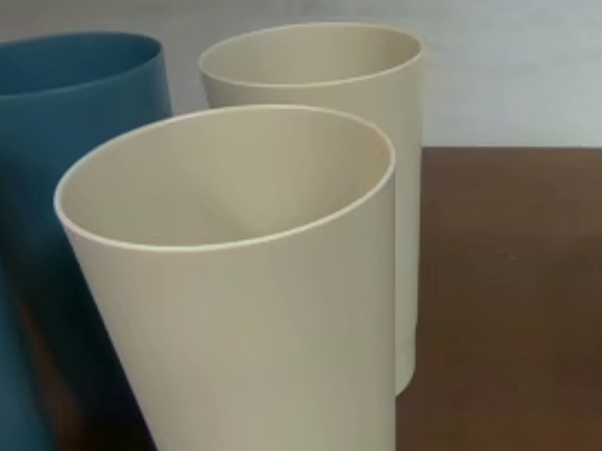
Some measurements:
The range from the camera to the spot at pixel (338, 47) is 33.3 cm.
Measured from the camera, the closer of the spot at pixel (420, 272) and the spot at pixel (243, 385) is the spot at pixel (243, 385).
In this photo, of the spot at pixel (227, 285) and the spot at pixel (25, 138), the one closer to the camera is the spot at pixel (227, 285).
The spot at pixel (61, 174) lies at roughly 29.2 cm from the camera.
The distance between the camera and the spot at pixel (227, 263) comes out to 16.6 cm.
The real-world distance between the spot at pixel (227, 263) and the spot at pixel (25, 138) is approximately 14.7 cm.
